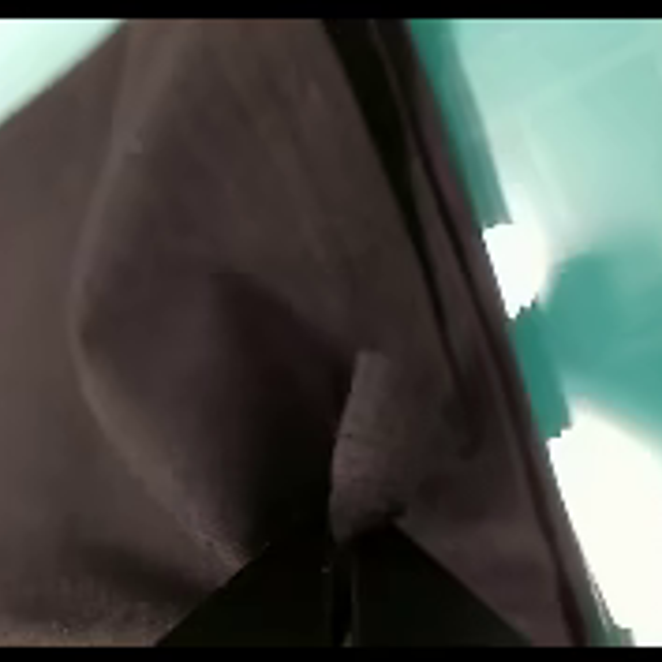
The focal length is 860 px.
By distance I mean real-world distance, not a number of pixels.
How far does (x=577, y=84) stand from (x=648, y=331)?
0.051 meters

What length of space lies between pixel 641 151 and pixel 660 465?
0.213ft

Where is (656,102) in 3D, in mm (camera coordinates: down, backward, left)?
(-43, -168, -61)

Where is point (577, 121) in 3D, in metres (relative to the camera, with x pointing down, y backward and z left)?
(-0.041, -0.175, -0.049)

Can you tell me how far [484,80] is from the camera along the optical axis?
18.1cm

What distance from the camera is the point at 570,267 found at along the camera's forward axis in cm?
18.2

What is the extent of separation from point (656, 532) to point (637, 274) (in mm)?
57

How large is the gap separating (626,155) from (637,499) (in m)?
0.073

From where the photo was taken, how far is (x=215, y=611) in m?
0.113

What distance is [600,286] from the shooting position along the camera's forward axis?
180 mm

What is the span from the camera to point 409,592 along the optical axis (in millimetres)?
118

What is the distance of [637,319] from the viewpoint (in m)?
0.178

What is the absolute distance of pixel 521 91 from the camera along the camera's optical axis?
0.586 feet

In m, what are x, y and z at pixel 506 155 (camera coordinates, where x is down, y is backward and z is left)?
(-0.036, -0.183, -0.036)

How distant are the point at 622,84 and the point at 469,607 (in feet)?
0.353

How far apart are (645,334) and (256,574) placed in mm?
99

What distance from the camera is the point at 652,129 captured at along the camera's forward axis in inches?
6.65

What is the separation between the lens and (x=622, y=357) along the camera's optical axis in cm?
18.1
